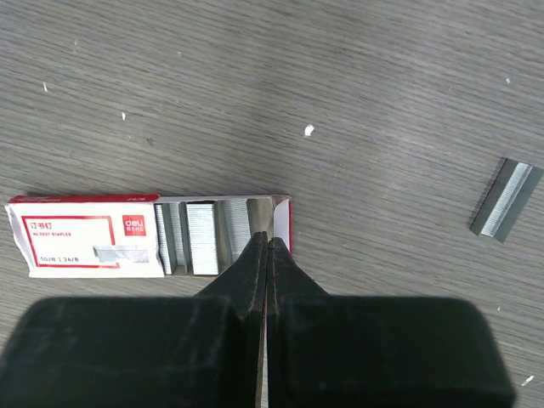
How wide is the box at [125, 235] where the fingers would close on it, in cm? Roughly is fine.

I'd say 4 cm.

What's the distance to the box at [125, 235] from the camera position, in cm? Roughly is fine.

15 cm.

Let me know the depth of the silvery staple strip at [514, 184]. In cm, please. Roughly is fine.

Roughly 15 cm from the viewpoint.

